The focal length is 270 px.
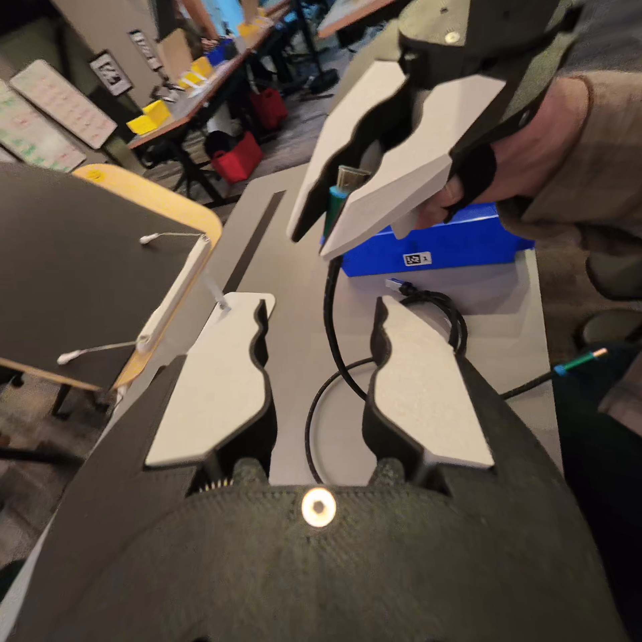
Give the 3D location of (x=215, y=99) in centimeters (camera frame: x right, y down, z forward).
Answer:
(-85.5, -179.8, 219.0)

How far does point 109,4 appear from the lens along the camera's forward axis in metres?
4.77

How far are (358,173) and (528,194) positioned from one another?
171 millimetres

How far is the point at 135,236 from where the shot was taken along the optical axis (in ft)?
1.40

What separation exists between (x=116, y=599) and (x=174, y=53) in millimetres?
3067

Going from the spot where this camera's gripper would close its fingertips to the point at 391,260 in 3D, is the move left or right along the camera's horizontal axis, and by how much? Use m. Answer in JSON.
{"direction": "right", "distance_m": 0.118}

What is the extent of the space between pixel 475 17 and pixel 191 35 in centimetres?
378.9

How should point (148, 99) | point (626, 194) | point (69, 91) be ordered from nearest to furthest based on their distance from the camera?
point (626, 194), point (69, 91), point (148, 99)

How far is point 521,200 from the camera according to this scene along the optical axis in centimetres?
22.3

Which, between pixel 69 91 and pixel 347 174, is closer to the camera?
pixel 347 174

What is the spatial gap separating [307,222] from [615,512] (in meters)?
0.42

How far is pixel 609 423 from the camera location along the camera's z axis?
292 mm

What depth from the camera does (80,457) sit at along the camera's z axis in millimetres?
1563

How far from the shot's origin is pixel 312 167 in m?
0.13

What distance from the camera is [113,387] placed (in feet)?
1.16

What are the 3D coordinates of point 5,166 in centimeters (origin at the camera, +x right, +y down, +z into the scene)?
(-49.6, -24.3, 42.3)

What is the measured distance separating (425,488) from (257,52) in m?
3.88

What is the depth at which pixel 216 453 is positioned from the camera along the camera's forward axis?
0.203 feet

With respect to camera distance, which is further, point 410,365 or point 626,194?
point 626,194

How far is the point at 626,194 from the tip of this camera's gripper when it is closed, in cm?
22.8

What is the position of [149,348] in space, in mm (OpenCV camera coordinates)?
(-240, 39, 378)

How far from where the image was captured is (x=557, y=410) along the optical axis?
32.4 centimetres

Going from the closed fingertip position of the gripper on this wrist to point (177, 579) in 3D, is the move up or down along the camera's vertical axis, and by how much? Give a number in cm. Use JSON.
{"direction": "down", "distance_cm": 5.0}

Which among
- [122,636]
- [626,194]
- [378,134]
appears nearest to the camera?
[122,636]

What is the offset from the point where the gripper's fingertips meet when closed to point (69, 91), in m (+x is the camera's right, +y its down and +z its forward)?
(-1.189, -1.077, 1.131)

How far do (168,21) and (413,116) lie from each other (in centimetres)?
288.7
